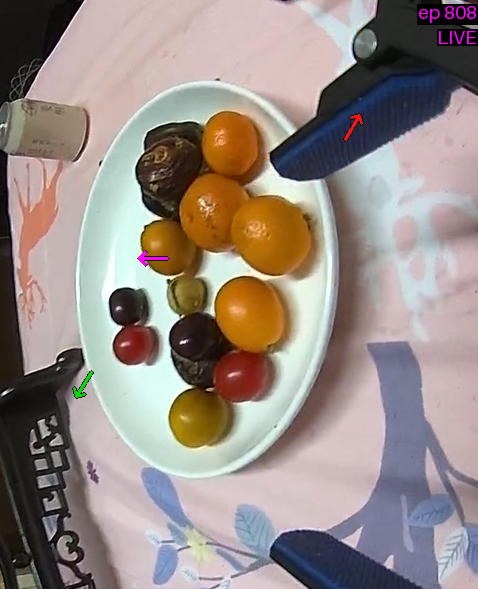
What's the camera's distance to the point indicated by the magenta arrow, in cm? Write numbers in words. thirty-four centimetres
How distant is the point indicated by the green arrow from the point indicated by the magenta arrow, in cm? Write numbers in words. twenty centimetres
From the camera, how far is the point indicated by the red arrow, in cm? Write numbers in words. nine centimetres
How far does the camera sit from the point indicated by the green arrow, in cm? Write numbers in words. forty-four centimetres
